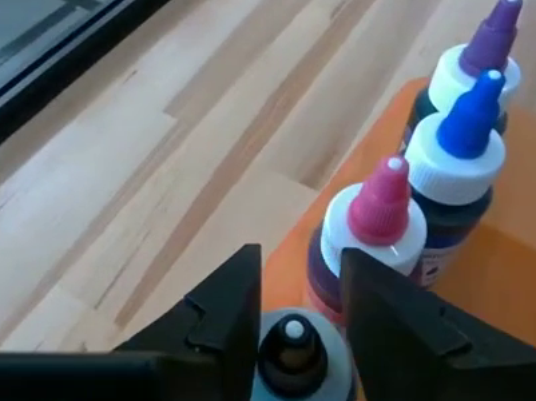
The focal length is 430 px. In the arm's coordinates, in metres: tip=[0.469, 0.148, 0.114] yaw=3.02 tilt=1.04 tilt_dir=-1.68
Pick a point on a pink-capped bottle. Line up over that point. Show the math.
Pink-capped bottle: at (373, 235)
Where the gripper would land: (296, 383)
Error right in the image ≈ 0.016 m
Error up in the image ≈ 0.004 m
Image right, in the arm's axes = (cos(yaw), sin(yaw)) = (cos(3.02), sin(3.02)) = (-0.993, 0.121)
Image up, in the arm's axes = (-sin(yaw), cos(yaw)) = (-0.121, -0.993)
Move = error right × image right + error up × image up = 0.016 × (-0.993, 0.121) + 0.004 × (-0.121, -0.993) = (-0.016, -0.002) m
Target = tip + move = (0.469, 0.148) + (-0.016, -0.002) = (0.453, 0.146) m
Length of the move = √((-0.016)² + (-0.002)²) = 0.016 m
Already lined up (within 0.02 m)? 0.016 < 0.02, so yes
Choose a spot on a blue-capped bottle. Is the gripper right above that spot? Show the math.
Blue-capped bottle: at (460, 165)
Where the gripper would land: (296, 383)
Error right in the image ≈ 0.044 m
Error up in the image ≈ 0.030 m
Image right, in the arm's axes = (cos(yaw), sin(yaw)) = (cos(3.02), sin(3.02)) = (-0.993, 0.121)
Image up, in the arm's axes = (-sin(yaw), cos(yaw)) = (-0.121, -0.993)
Move = error right × image right + error up × image up = 0.044 × (-0.993, 0.121) + 0.030 × (-0.121, -0.993) = (-0.047, -0.024) m
Target = tip + move = (0.469, 0.148) + (-0.047, -0.024) = (0.422, 0.124) m
Length of the move = √((-0.047)² + (-0.024)²) = 0.053 m
Lined up (within 0.02 m)? 0.053 ≥ 0.02, so no
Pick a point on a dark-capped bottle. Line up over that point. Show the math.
Dark-capped bottle: at (296, 356)
Where the gripper would land: (296, 383)
Error right in the image ≈ -0.005 m
Error up in the image ≈ -0.025 m, after correcting for the viewing angle (in raw pixels, the point is above the landing spot)
Image right, in the arm's axes = (cos(yaw), sin(yaw)) = (cos(3.02), sin(3.02)) = (-0.993, 0.121)
Image up, in the arm's axes = (-sin(yaw), cos(yaw)) = (-0.121, -0.993)
Move = error right × image right + error up × image up = -0.005 × (-0.993, 0.121) + (-0.025) × (-0.121, -0.993) = (0.008, 0.024) m
Target = tip + move = (0.469, 0.148) + (0.008, 0.024) = (0.477, 0.172) m
Length of the move = √(0.008² + 0.024²) = 0.025 m
Already lined up (within 0.02 m)? 0.025 ≥ 0.02, so no
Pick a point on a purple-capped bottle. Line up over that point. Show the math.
Purple-capped bottle: at (492, 43)
Where the gripper would land: (296, 383)
Error right in the image ≈ 0.060 m
Error up in the image ≈ 0.069 m
Image right, in the arm's axes = (cos(yaw), sin(yaw)) = (cos(3.02), sin(3.02)) = (-0.993, 0.121)
Image up, in the arm's axes = (-sin(yaw), cos(yaw)) = (-0.121, -0.993)
Move = error right × image right + error up × image up = 0.060 × (-0.993, 0.121) + 0.069 × (-0.121, -0.993) = (-0.068, -0.061) m
Target = tip + move = (0.469, 0.148) + (-0.068, -0.061) = (0.401, 0.087) m
Length of the move = √((-0.068)² + (-0.061)²) = 0.091 m
Already lined up (within 0.02 m)? 0.091 ≥ 0.02, so no
